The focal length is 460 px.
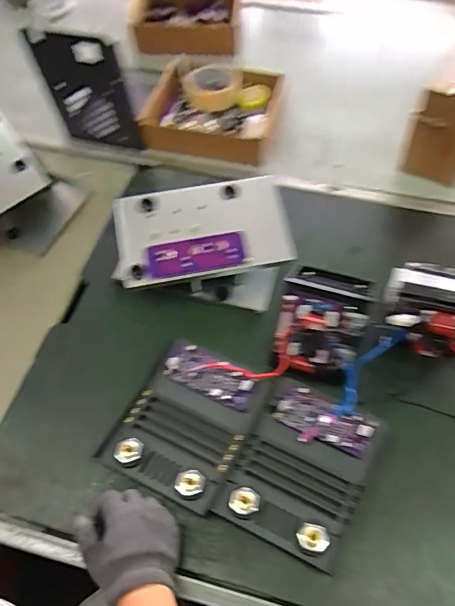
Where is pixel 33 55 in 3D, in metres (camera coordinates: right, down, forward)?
(-0.304, -0.382, 0.810)

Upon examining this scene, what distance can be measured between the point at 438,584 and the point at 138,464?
14.49 inches

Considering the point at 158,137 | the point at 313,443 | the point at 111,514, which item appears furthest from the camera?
the point at 158,137

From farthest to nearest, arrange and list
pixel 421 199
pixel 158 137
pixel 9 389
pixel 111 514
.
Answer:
pixel 158 137 → pixel 421 199 → pixel 9 389 → pixel 111 514

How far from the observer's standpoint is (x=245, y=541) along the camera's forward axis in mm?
482

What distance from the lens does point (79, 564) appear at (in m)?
0.49

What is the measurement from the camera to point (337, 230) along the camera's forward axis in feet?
2.38

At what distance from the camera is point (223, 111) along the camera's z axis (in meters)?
0.88

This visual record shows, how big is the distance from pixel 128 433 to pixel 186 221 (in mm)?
312

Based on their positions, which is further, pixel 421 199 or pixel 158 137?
pixel 158 137

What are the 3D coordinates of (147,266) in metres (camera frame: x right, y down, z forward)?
(-0.108, -0.045, 0.644)

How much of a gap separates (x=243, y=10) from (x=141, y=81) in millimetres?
339

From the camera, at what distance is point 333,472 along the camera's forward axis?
50.4cm

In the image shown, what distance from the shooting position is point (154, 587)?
40.7 centimetres

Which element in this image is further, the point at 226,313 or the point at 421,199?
the point at 421,199

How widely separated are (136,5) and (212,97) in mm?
474

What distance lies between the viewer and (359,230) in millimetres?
727

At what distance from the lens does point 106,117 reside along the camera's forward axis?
2.818ft

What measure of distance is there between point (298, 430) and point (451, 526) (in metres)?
0.21

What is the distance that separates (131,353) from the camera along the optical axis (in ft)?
2.08

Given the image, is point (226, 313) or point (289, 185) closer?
point (226, 313)

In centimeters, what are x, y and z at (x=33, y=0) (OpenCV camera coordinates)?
(-45.8, -70.6, 124.4)

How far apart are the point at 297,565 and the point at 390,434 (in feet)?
0.61
